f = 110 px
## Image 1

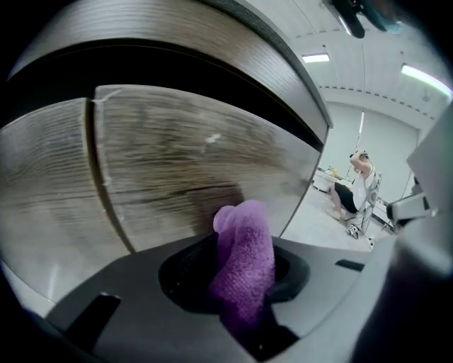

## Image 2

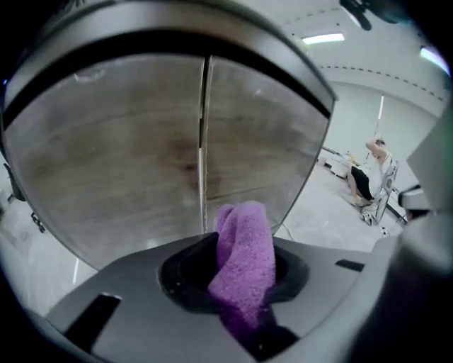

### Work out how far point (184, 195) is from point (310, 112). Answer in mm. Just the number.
317

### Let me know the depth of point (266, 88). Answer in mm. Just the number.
122

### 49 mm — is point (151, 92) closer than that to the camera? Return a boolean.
False

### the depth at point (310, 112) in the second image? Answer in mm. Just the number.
183

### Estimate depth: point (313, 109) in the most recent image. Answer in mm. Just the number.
182

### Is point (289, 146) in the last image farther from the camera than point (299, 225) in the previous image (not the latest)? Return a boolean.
False

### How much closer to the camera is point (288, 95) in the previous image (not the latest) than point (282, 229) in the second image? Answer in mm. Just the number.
596

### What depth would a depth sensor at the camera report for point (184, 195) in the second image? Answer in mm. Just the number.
162

